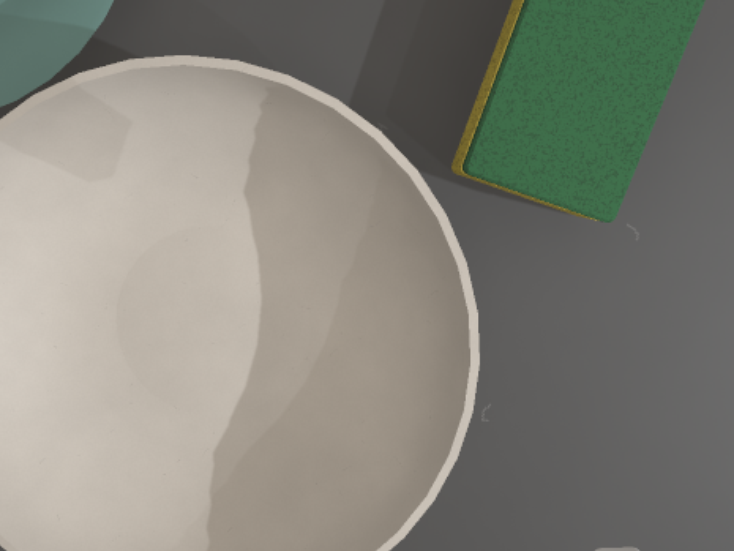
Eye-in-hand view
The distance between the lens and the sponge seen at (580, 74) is 235 mm.
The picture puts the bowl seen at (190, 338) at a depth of 271 mm.
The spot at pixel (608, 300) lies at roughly 279 mm from the camera.
